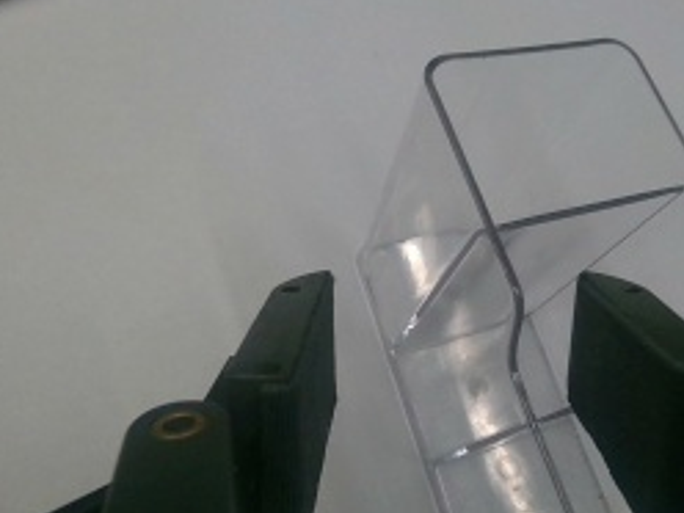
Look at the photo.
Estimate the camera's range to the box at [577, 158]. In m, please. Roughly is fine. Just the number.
0.17
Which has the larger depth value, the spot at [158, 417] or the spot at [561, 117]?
spot at [561, 117]
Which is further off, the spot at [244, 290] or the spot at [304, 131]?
spot at [304, 131]
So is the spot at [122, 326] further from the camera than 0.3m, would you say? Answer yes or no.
no
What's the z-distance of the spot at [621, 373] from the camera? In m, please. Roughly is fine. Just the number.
0.08
